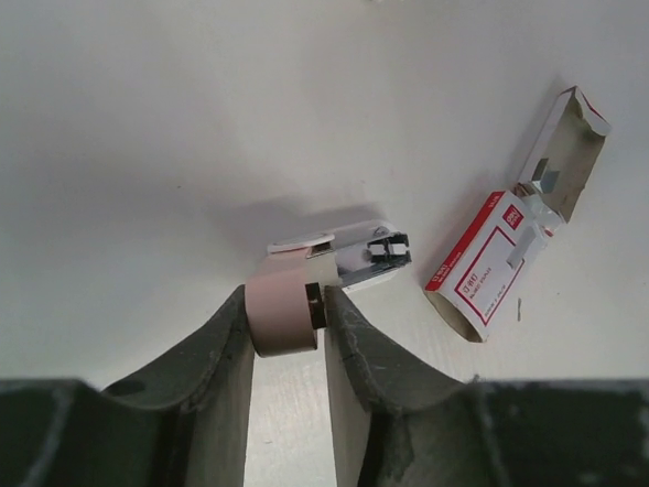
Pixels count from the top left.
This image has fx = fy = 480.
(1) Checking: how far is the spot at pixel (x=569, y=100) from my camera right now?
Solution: Around 27.9 centimeters.
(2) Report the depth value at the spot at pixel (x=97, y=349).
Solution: Around 15.4 centimeters.
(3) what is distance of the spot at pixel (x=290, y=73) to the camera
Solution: Around 19.1 centimeters.
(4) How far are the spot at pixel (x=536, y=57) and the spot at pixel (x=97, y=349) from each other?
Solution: Around 26.5 centimeters.
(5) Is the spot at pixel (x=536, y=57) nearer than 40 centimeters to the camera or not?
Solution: Yes.
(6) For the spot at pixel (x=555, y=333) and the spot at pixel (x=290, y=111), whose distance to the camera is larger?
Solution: The spot at pixel (x=555, y=333).
